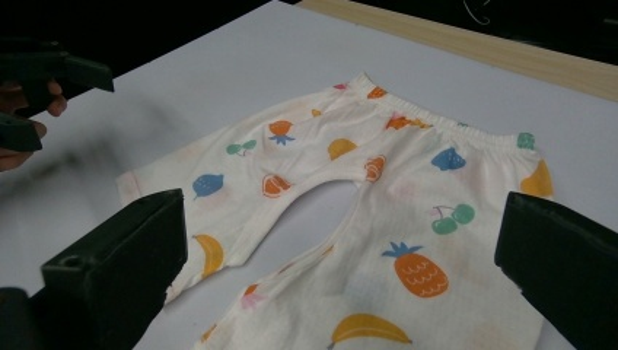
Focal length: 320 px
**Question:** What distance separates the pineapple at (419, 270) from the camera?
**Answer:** 20.5 centimetres

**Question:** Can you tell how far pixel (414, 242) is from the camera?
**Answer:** 21.9 centimetres

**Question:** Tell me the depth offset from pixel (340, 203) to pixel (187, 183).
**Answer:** 4.1 centimetres

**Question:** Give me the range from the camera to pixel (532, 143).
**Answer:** 24.3 centimetres

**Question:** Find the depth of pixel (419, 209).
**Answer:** 23.4 centimetres

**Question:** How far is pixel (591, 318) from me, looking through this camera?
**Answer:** 6.3 centimetres

